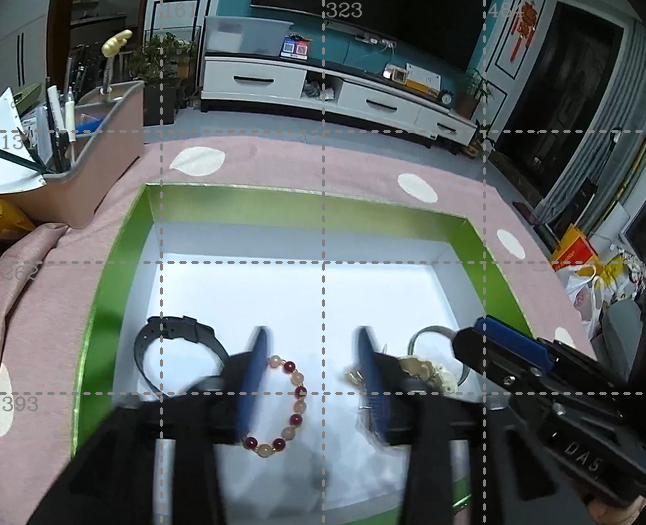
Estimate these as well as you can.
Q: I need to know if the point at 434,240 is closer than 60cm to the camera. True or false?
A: true
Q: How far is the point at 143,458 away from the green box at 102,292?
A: roughly 8.7cm
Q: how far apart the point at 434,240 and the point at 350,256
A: roughly 8.3cm
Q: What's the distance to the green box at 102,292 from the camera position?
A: roughly 10.0cm
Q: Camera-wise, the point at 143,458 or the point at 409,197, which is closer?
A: the point at 143,458
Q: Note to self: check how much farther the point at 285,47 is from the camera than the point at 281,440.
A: roughly 110.5cm
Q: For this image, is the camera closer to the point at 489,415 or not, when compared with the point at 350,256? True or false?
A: true
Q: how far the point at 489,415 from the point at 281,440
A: roughly 12.4cm
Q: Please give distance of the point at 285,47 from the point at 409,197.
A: roughly 150.5cm
